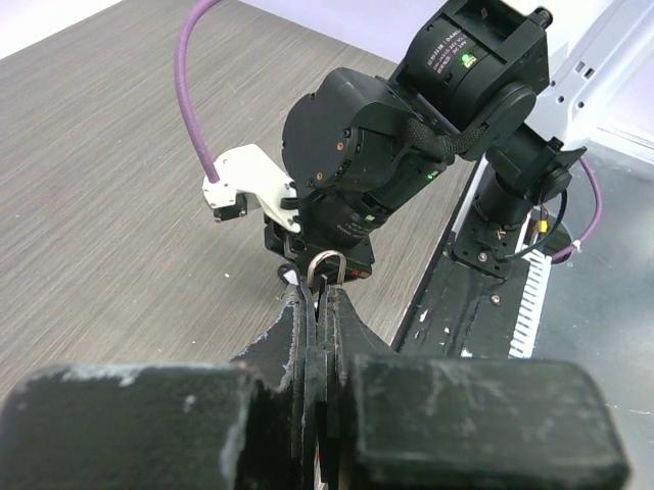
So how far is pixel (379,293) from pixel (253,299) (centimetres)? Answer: 13.7
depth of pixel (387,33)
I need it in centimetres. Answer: 72.4
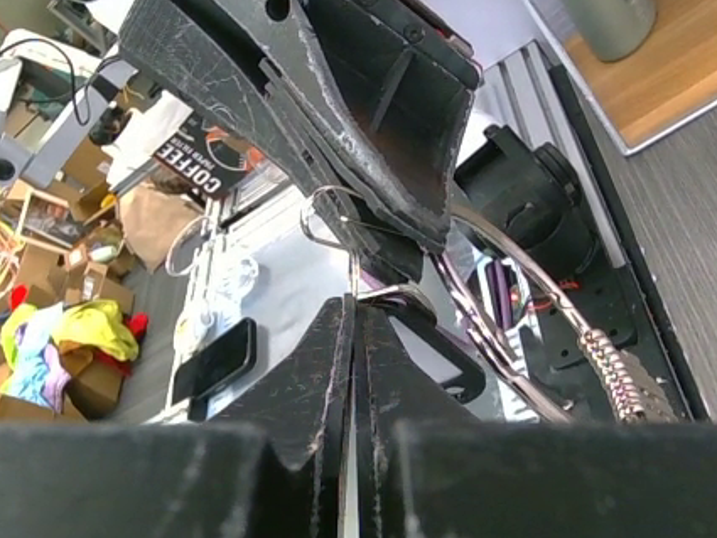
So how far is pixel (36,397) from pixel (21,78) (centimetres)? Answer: 214.3
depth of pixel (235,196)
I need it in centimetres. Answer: 103.4
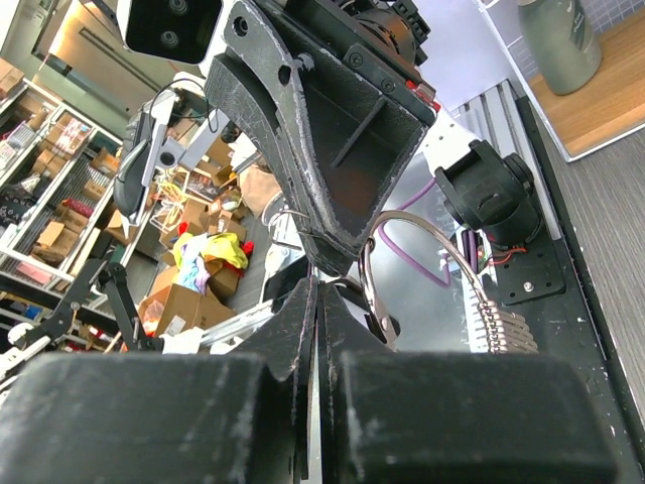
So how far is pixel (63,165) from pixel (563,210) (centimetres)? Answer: 384.3
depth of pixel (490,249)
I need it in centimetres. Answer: 50.7
